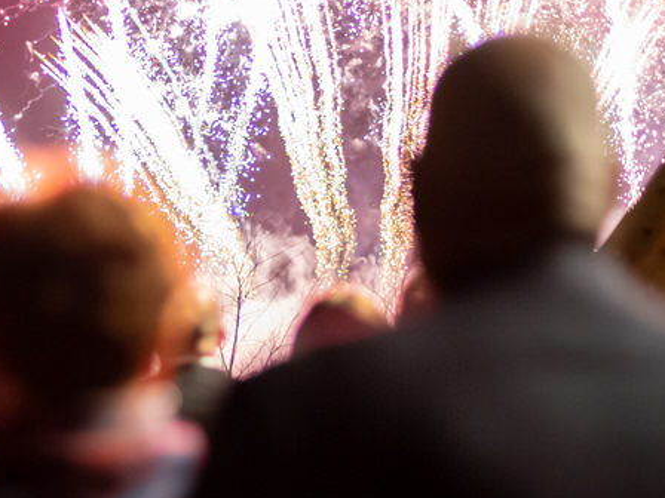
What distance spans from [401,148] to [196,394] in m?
24.2

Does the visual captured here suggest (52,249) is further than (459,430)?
Yes

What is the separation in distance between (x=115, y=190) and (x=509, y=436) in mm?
807

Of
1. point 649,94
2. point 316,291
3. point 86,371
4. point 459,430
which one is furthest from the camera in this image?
point 316,291

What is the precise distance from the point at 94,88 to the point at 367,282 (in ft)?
92.0

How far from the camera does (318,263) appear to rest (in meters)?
59.7

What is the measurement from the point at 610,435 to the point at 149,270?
2.49 feet

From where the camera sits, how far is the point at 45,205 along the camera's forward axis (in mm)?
2104

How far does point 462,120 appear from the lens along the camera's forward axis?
1942 mm

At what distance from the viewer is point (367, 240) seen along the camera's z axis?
55.8 metres

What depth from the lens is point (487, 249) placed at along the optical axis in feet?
6.19

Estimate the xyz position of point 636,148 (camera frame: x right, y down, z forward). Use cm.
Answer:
(761, -252, 3640)

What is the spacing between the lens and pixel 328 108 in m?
31.2

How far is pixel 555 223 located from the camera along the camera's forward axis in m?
1.90

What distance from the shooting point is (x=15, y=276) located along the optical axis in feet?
6.70

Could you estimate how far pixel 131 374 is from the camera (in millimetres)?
2100

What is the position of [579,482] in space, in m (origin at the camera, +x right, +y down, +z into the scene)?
(0.29, 0.28, 1.70)

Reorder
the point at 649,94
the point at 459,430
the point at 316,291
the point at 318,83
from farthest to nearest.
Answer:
the point at 316,291
the point at 649,94
the point at 318,83
the point at 459,430

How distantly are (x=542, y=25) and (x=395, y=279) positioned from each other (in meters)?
14.7

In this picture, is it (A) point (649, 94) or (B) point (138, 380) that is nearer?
(B) point (138, 380)

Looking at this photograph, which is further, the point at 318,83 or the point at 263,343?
the point at 263,343

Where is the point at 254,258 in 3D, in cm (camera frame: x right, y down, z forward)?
(-341, 42, 6201)

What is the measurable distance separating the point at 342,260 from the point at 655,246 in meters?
48.0
